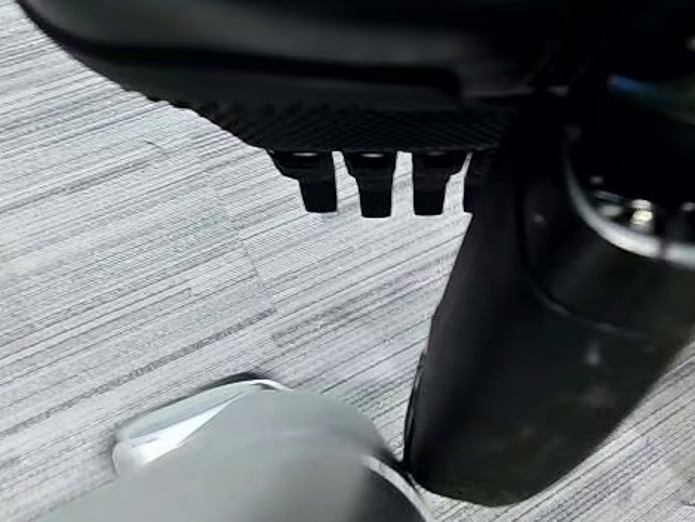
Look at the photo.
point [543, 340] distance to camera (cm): 6
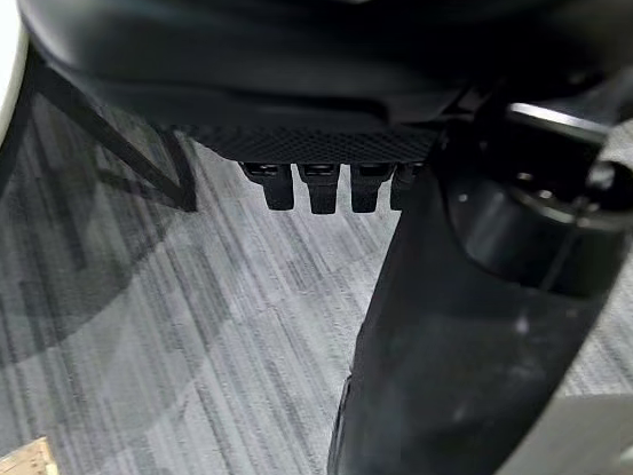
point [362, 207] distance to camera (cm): 17
